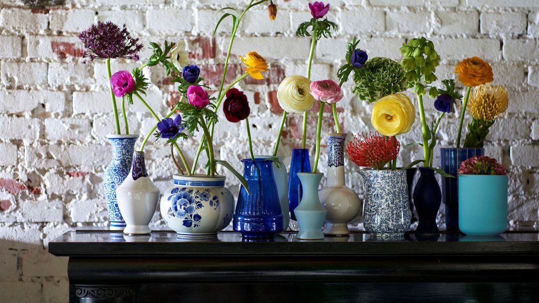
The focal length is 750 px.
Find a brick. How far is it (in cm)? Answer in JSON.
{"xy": [169, 20], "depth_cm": 207.7}
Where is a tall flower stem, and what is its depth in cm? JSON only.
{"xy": [113, 97], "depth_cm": 191.8}
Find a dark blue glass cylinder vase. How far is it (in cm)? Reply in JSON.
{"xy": [452, 183], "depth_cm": 194.6}
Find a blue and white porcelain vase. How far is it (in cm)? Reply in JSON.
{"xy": [337, 190], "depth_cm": 183.9}
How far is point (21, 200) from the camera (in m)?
2.05
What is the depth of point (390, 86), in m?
1.82
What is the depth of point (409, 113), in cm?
178.4
